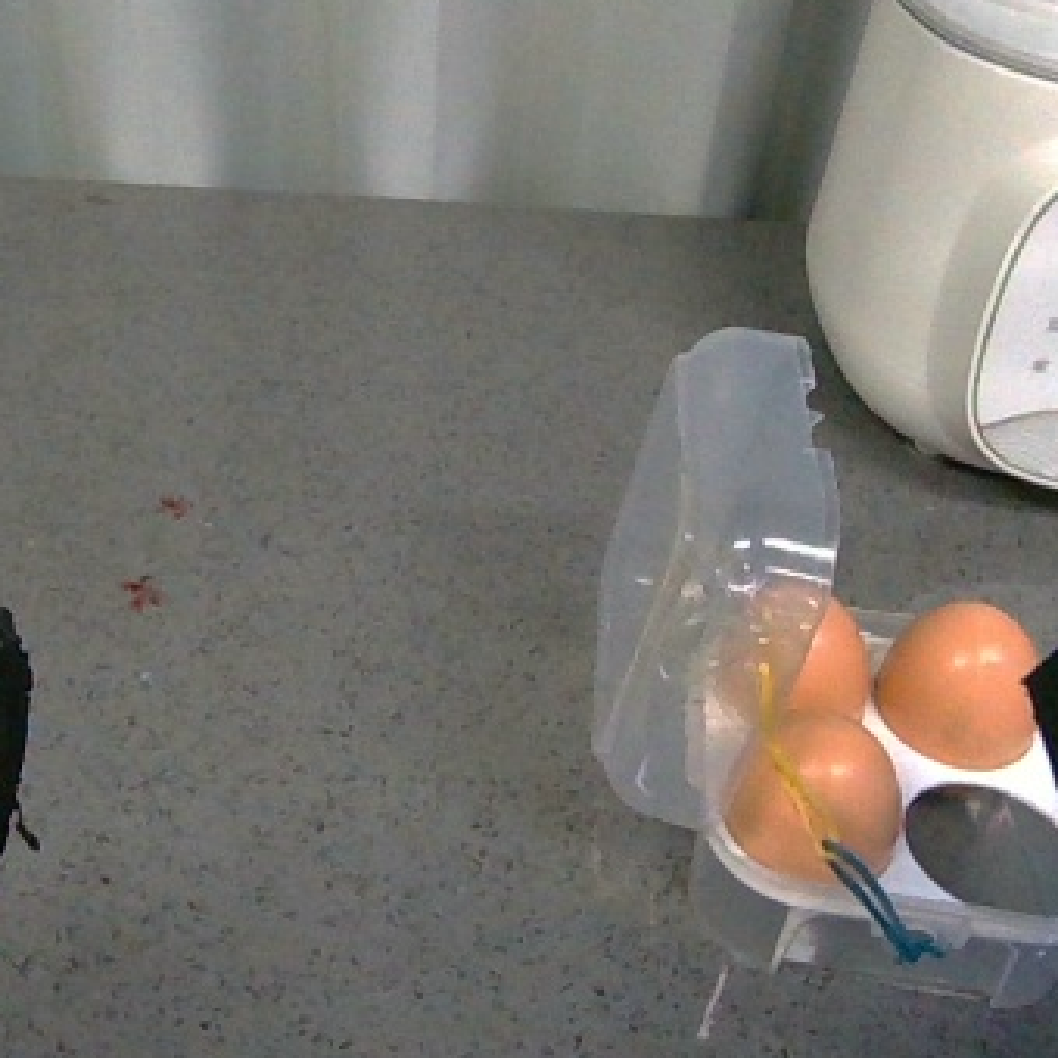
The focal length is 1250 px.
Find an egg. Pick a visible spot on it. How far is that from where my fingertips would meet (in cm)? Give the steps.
Where the fingertips would meet: at (529, 656), depth ≈ 10.2 cm
Egg: at (953, 695), depth ≈ 31.8 cm
Forward = object depth - fingertip depth = 31.8 - 10.2 = 21.6 cm
Right of the fingertips ≈ 12.8 cm
Down from the fingertips ≈ 5.6 cm
Straight-line distance = sqrt(forward^2 + right^2 + down^2) = sqrt(21.6^2 + 12.8^2 + 5.6^2) = 25.7 cm
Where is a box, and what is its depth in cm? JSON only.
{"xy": [729, 502], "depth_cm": 25.1}
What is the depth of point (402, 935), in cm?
30.9
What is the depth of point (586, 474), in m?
0.478
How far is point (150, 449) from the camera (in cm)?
47.9
